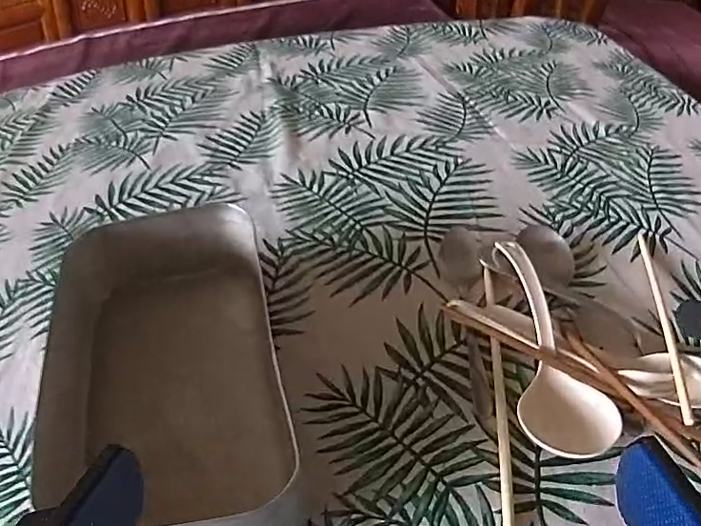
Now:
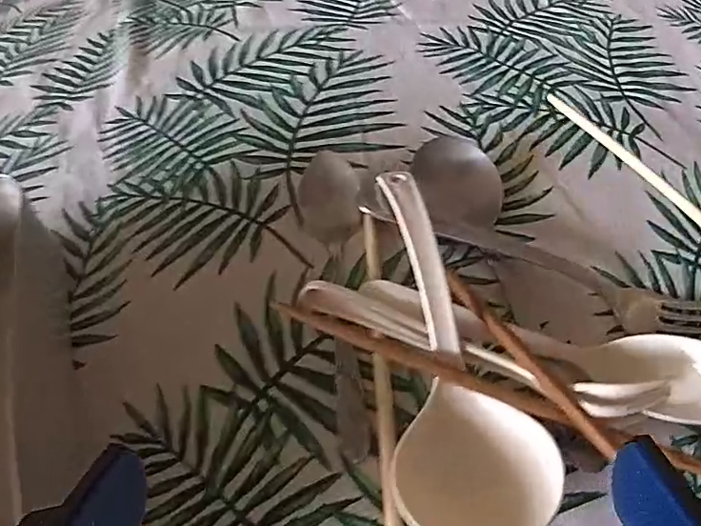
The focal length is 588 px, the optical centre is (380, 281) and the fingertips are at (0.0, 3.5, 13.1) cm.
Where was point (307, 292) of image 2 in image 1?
[449, 307]
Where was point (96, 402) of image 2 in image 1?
[291, 373]
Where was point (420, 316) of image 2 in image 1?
[529, 326]
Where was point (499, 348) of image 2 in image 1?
[578, 354]
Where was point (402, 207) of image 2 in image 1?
[515, 259]
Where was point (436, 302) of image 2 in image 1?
[541, 317]
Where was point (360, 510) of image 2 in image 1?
[487, 446]
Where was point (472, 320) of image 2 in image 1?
[560, 338]
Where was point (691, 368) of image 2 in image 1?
[696, 376]
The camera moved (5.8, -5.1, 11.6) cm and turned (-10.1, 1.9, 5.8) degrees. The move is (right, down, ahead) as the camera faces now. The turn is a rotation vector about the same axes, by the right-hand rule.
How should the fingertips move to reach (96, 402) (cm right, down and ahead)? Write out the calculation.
Same point in image 1: (291, 373)
Lens distortion: too large to triangulate
Depth by eye ≈ 21.5 cm
Right of the camera ≈ -11.5 cm
Down from the camera ≈ 4.9 cm
From the fingertips = (right, down, depth) - fingertips = (-11.5, 4.9, 21.5) - (0.0, 3.5, 13.1) = (-11.5, 1.4, 8.4) cm
If I closed now, would that point be between the fingertips? no
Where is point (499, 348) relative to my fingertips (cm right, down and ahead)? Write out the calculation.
Same point in image 1: (578, 354)
Lens distortion: small
Corrected for the turn = (578, 354) rotated by (10.1, -1.9, -5.8) degrees = (557, 231)
Shift in y = 231 - 348 = -117 px
Pixels from centre = 231 - 281 = -50 px
Depth = (focal length · move down - pixels from centre · move ahead) / shift = (588 · (-5.1) - (-50) · 11.6) / (-117) = (-2998.8 - (-580)) / (-117) = -2418.8 / (-117) = 20.7 cm
Right of the camera = (x - centre x) · depth / focal length = (499 - 380) · 20.7 / 588 = 4.2 cm
Down from the camera = (y - centre y) · depth / focal length = (348 - 281) · 20.7 / 588 = 2.4 cm
From the fingertips = (right, down, depth) - fingertips = (4.2, 2.4, 20.7) - (0.0, 3.5, 13.1) = (4.2, -1.1, 7.6) cm
If I closed now, would that point be between the fingertips? no
